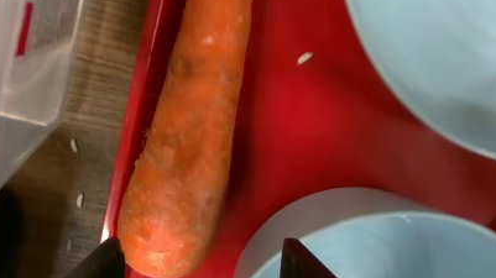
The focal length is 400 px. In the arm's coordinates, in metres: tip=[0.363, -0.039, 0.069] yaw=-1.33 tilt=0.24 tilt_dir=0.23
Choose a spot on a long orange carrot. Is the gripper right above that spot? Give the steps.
Long orange carrot: at (173, 200)
Where the gripper would land: (203, 191)
Gap right in the image ~ -0.010 m
Gap up in the image ~ -0.003 m
Image right, in the arm's axes = (cos(yaw), sin(yaw)) = (cos(-1.33), sin(-1.33)) = (0.238, -0.971)
Image up, in the arm's axes = (-sin(yaw), cos(yaw)) = (0.971, 0.238)
Move = gap right * image right + gap up * image up = -0.010 * (0.238, -0.971) + (-0.003) * (0.971, 0.238) = (-0.005, 0.009) m
New position = tip + move = (0.363, -0.039) + (-0.005, 0.009) = (0.358, -0.030) m
Length of the move = sqrt((-0.005)**2 + 0.009**2) = 0.010 m
Lined up (within 0.02 m)? 0.010 < 0.02, so yes
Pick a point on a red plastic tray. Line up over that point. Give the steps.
Red plastic tray: at (327, 134)
Where the gripper would land: (203, 191)
Gap right in the image ~ 0.051 m
Gap up in the image ~ 0.011 m
Image right, in the arm's axes = (cos(yaw), sin(yaw)) = (cos(-1.33), sin(-1.33)) = (0.238, -0.971)
Image up, in the arm's axes = (-sin(yaw), cos(yaw)) = (0.971, 0.238)
Move = gap right * image right + gap up * image up = 0.051 * (0.238, -0.971) + 0.011 * (0.971, 0.238) = (0.023, -0.047) m
New position = tip + move = (0.363, -0.039) + (0.023, -0.047) = (0.386, -0.086) m
Length of the move = sqrt(0.023**2 + (-0.047)**2) = 0.052 m
Lined up to begin with (within 0.02 m)? 0.052 >= 0.02, so no
